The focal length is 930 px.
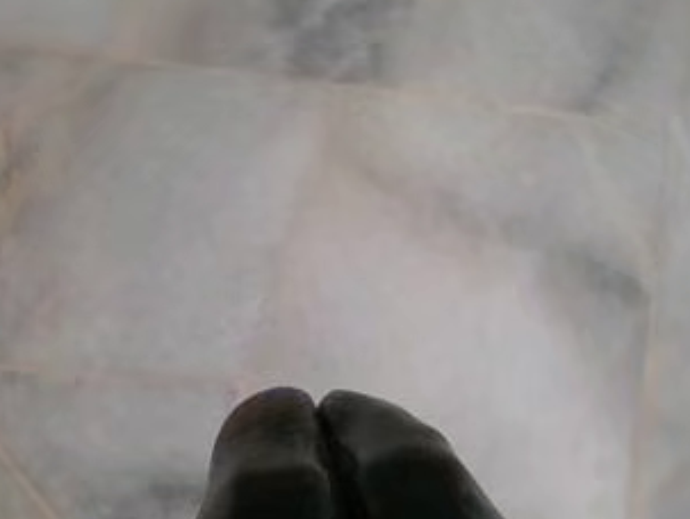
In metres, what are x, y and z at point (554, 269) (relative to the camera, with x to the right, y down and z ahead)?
(0.154, 0.009, 0.710)

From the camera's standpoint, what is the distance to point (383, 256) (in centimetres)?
69.4

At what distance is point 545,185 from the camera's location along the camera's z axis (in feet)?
2.363

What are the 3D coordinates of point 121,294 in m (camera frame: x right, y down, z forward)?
(-0.163, 0.025, 0.656)

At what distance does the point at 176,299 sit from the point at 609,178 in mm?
337

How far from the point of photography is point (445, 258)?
700 mm

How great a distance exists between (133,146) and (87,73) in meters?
0.066

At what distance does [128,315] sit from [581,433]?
344mm

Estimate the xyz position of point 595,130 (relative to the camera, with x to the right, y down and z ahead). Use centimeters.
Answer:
(18.6, -9.4, 73.3)

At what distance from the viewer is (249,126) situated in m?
0.696

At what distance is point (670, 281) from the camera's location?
28.37 inches

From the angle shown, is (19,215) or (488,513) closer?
(488,513)

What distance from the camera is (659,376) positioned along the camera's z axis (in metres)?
0.707

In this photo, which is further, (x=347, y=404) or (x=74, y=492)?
(x=74, y=492)

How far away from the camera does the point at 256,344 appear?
0.666 m

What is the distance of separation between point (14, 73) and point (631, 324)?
19.53 inches

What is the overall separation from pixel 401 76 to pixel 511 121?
0.089 meters

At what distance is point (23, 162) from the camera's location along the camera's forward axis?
26.14 inches

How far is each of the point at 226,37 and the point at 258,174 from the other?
0.108 metres

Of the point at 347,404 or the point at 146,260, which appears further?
the point at 146,260

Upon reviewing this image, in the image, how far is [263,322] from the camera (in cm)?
67.0

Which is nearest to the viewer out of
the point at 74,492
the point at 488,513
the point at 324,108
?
the point at 488,513

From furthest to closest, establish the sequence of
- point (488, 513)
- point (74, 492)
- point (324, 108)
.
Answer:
point (324, 108) → point (74, 492) → point (488, 513)
